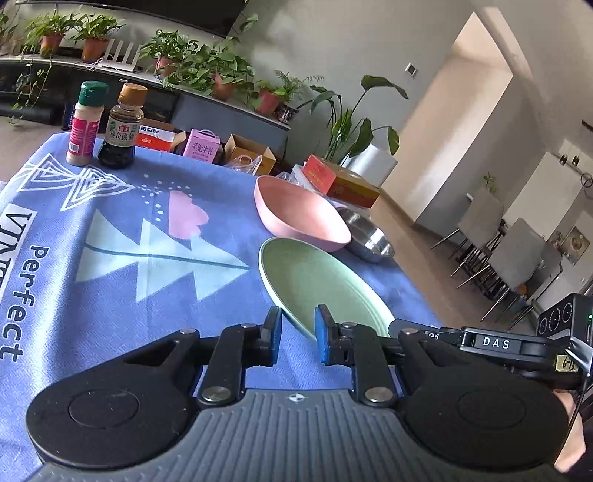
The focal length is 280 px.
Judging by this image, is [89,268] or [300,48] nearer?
[89,268]

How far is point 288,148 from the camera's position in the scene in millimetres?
1638

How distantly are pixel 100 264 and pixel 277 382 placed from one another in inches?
5.95

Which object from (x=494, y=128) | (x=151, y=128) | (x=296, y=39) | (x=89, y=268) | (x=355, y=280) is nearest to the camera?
(x=89, y=268)

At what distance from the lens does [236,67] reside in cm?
106.7

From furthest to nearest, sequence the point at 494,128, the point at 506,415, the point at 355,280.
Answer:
the point at 494,128 > the point at 355,280 > the point at 506,415

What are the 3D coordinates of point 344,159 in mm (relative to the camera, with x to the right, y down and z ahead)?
(300, -557, 1685)

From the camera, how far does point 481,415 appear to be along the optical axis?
44 millimetres

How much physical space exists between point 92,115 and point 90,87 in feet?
0.10

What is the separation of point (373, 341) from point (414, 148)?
309.7 centimetres

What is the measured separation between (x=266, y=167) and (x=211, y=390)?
1.33 m

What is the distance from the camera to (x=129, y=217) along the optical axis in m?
0.22

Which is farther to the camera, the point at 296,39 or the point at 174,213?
the point at 296,39

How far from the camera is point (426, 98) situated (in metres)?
2.54

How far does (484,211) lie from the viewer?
2023 millimetres

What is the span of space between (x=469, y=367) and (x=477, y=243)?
2.61m

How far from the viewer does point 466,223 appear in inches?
88.11

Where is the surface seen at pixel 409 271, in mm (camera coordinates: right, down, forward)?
(762, 159, 1775)

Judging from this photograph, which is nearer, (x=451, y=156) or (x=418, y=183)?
(x=451, y=156)

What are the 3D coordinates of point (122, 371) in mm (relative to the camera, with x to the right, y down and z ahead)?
(-48, 34, 60)

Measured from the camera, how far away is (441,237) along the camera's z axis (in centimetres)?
295.0

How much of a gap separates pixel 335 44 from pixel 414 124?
5.740 ft

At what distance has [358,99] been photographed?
1605 millimetres
